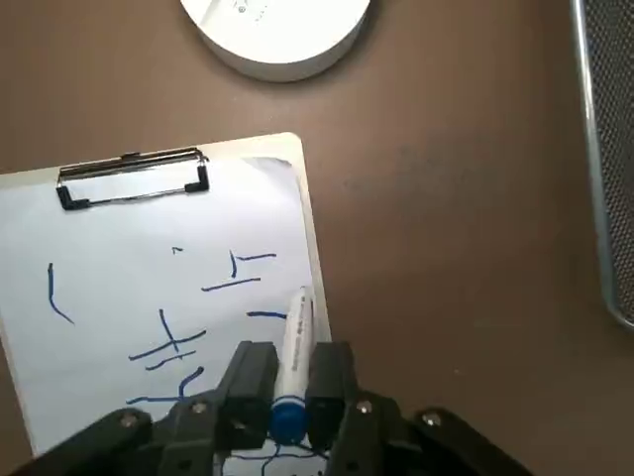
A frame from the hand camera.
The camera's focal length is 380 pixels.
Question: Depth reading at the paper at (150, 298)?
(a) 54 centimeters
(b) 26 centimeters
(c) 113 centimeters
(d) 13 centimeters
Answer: b

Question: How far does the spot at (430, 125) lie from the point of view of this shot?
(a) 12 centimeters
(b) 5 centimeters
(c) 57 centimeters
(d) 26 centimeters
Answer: d

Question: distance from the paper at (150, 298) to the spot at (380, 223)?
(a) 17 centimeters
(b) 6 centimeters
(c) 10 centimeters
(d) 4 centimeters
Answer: a

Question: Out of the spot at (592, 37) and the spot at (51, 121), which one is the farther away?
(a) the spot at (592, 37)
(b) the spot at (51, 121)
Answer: b

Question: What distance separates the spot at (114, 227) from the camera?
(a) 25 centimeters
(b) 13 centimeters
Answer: a

